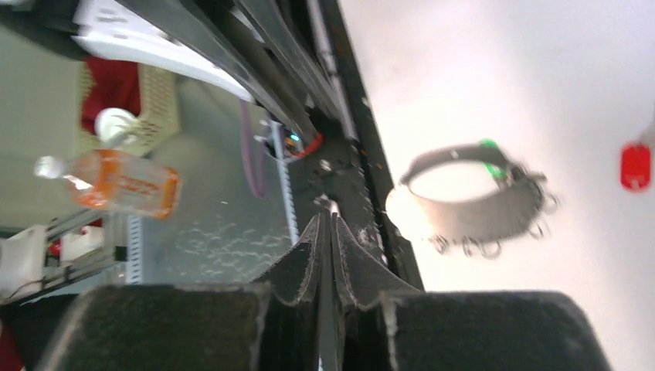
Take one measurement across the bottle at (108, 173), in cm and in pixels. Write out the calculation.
Physical size ~ 9.3 cm
Edge pixels: (103, 209), (112, 149)
Apparent size = sqrt((112 - 103)**2 + (209 - 149)**2) = 61 px
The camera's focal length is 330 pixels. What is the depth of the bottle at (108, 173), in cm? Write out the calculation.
Distance from the camera = focal length * physical size / apparent size = 330 * 9.3 / 61 = 50.3 cm
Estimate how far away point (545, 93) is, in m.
0.38
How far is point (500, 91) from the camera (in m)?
0.41
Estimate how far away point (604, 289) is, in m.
0.32
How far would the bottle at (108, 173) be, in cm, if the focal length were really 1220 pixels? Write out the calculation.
Distance from the camera = focal length * physical size / apparent size = 1220 * 9.3 / 61 = 186.0 cm
